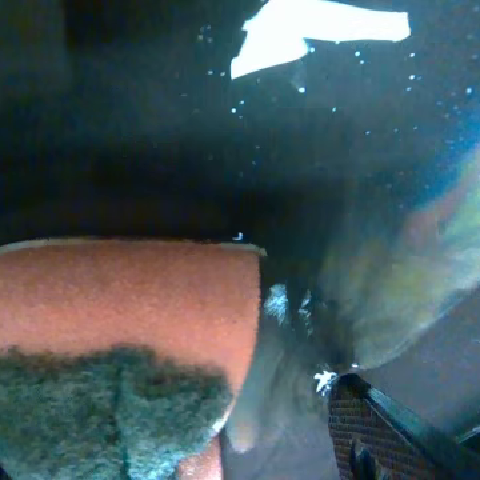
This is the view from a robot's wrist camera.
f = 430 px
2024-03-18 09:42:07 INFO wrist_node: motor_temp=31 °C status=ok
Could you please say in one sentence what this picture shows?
It shows a close-up of an orange, soft-looking item with a dark grey-green fuzzy area, next to a dark, shiny surface.
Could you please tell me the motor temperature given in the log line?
The motor temperature is 31 °C.
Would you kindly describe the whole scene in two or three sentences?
A dark, glossy surface with small bright specks and a white patch of glare fills much of the view. At the lower left is an orange item with a fuzzy grey-green lower part. A black textured piece, probably a gripper finger, reaches in at the lower right, with blurry coloured smears above it.
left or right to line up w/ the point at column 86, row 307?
left
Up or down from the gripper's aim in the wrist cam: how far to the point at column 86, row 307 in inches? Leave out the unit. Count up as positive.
1.4
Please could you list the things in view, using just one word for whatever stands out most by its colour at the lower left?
Orange
